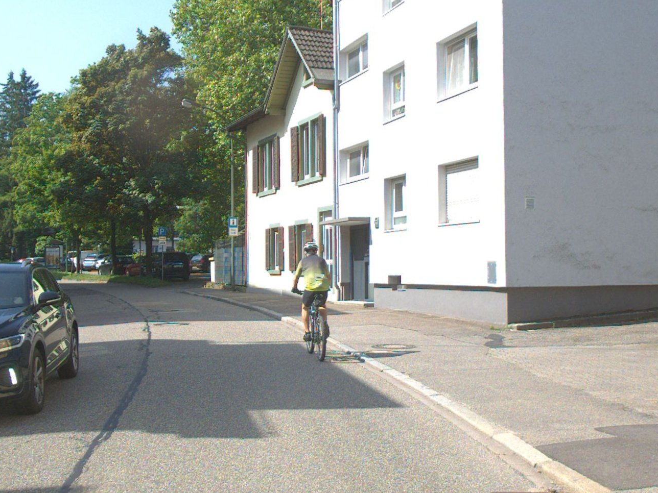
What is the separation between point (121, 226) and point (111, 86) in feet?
27.9

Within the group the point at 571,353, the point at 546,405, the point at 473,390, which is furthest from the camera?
the point at 571,353

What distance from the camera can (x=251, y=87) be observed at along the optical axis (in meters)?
41.4

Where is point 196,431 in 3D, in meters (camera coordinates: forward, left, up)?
(7.41, 1.20, -1.60)

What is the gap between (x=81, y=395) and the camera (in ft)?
30.9

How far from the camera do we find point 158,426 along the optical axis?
760 cm

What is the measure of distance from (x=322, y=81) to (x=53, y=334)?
690 inches

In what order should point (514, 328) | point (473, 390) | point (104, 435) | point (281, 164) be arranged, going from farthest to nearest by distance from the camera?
point (281, 164) → point (514, 328) → point (473, 390) → point (104, 435)

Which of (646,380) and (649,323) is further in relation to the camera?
(649,323)

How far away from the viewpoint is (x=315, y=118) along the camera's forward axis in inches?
1088

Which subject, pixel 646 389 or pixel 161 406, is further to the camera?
pixel 646 389

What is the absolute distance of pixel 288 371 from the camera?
1131cm

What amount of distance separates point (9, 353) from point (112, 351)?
5561 millimetres

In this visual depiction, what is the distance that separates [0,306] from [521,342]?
904 cm

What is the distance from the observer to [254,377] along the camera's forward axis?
35.5ft

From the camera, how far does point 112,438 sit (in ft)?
23.3

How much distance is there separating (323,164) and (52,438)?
20226mm

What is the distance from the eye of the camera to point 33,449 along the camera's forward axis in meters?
6.77

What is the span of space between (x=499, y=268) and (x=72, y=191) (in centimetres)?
3518

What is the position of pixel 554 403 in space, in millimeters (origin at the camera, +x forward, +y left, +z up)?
(8584, -2323, -1543)

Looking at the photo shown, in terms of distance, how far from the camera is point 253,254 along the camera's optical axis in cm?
3385

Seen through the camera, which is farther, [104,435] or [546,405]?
[546,405]

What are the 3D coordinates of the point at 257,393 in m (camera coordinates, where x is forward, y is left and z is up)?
(9.44, 0.82, -1.62)
